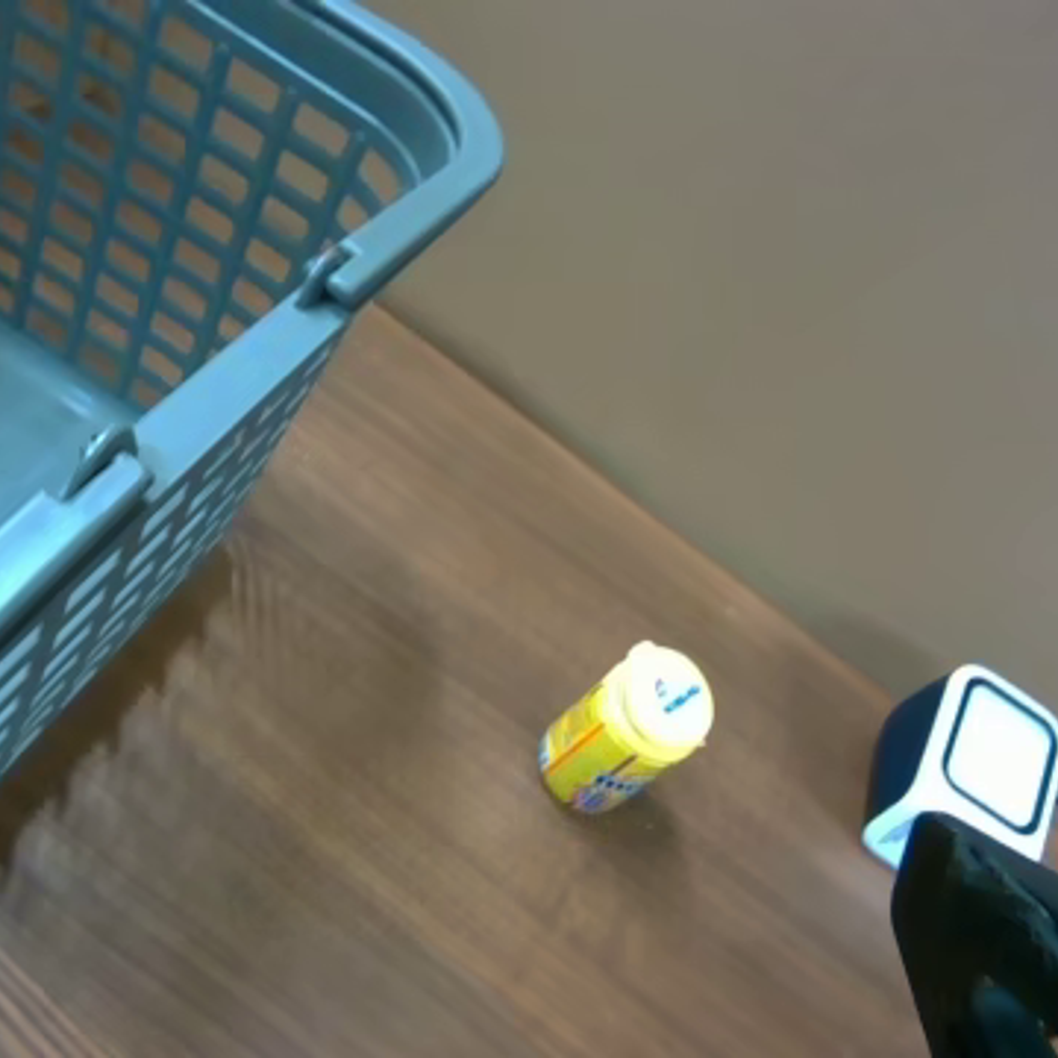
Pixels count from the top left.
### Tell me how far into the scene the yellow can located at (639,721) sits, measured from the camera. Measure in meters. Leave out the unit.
0.467

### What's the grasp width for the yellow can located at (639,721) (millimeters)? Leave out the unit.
52

